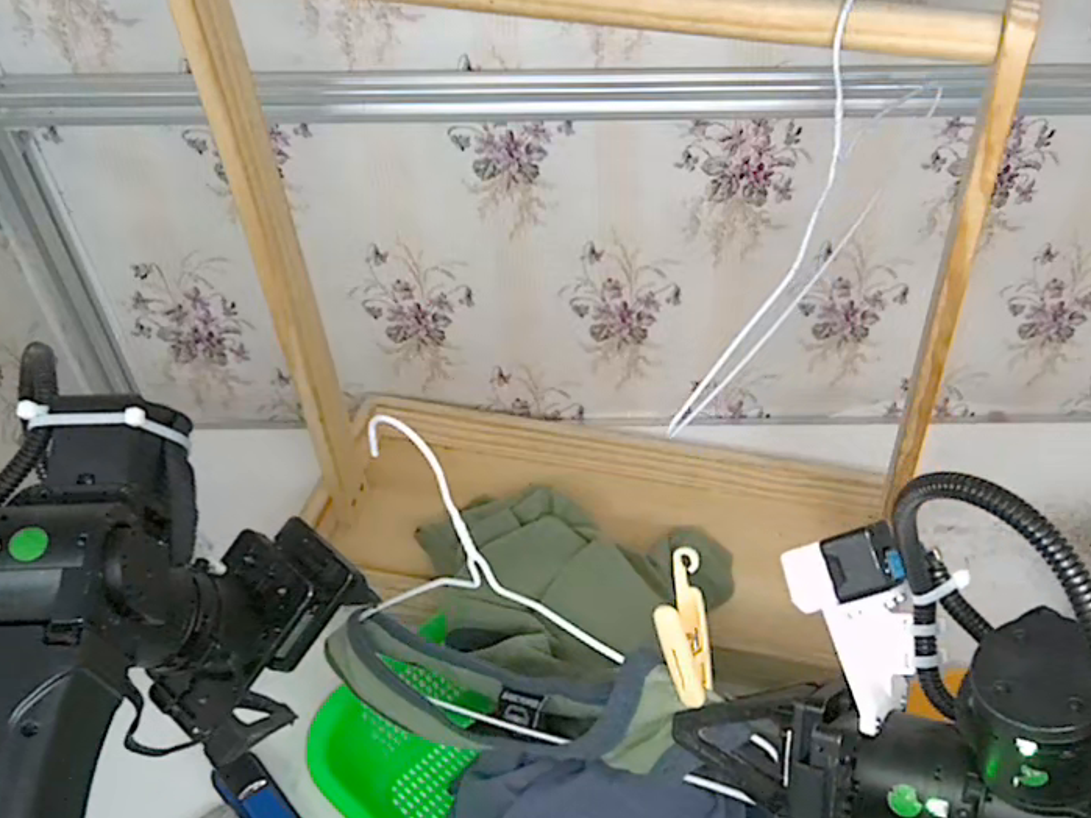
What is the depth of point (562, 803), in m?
0.81
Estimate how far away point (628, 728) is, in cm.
60.7
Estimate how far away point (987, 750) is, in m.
0.44
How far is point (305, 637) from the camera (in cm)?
63.6
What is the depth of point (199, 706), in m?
0.63
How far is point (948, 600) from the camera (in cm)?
51.0
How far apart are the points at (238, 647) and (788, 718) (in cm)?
29.3
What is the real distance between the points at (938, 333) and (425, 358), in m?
0.60
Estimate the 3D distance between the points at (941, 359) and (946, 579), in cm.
35.7
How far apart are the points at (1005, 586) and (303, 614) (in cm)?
71.9
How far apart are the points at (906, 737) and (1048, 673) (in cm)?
9.9
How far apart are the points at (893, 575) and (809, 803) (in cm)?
10.8
